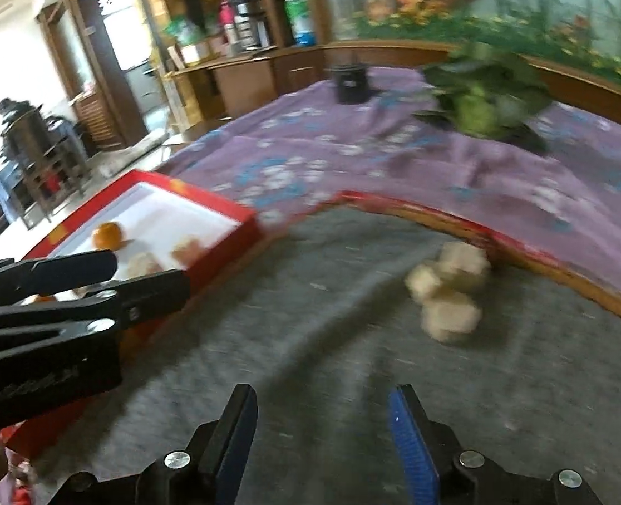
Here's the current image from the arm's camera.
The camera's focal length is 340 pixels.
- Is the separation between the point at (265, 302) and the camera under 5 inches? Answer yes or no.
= no
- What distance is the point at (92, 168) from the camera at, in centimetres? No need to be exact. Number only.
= 314
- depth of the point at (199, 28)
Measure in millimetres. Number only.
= 1656
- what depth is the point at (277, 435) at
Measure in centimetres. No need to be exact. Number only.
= 15
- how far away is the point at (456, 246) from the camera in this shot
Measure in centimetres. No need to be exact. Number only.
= 20
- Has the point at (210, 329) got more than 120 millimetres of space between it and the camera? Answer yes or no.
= yes
